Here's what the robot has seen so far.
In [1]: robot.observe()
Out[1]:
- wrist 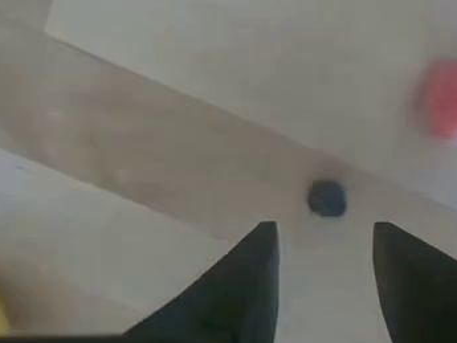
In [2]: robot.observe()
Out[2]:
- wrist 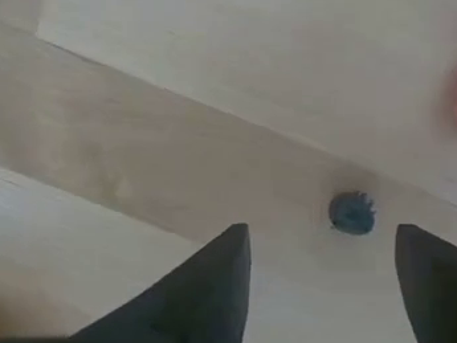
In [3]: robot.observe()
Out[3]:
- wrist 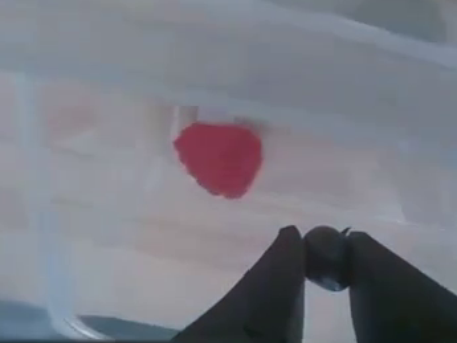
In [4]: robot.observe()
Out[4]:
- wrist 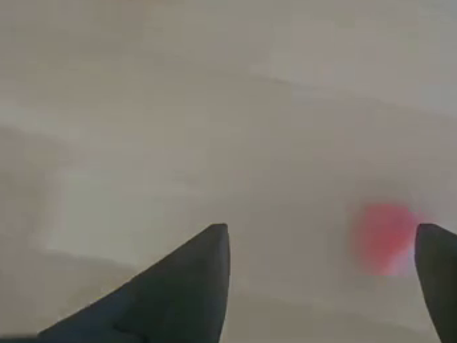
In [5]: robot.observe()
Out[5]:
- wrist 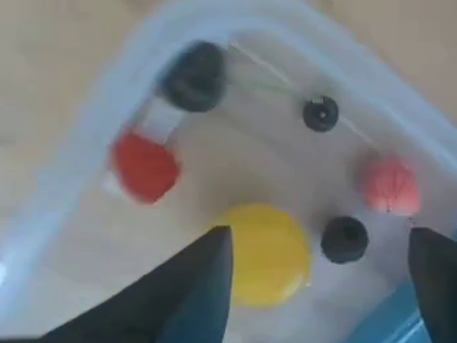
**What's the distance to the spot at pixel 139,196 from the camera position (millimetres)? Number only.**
175

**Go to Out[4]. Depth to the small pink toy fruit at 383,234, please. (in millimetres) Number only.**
182

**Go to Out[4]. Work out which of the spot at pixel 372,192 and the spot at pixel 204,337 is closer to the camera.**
spot at pixel 204,337

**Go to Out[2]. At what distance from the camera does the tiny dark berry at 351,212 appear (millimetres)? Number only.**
146

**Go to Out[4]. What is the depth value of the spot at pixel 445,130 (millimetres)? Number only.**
181

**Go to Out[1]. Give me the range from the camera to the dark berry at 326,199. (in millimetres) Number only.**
166

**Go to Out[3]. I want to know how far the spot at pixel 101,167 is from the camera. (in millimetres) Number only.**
171

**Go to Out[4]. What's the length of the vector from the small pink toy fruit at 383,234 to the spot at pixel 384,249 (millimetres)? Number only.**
6

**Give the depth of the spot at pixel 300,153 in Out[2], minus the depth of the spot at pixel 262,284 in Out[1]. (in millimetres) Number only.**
71

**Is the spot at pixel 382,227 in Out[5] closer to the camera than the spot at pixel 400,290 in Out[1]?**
no

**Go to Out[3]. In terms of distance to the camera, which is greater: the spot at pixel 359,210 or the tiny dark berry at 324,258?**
spot at pixel 359,210

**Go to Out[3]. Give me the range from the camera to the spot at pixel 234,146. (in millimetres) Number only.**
145

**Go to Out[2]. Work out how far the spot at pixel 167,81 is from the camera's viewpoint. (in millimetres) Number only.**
152

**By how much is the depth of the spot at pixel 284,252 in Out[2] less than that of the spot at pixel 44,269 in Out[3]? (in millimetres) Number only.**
68

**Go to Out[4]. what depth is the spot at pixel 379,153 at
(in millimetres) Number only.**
185

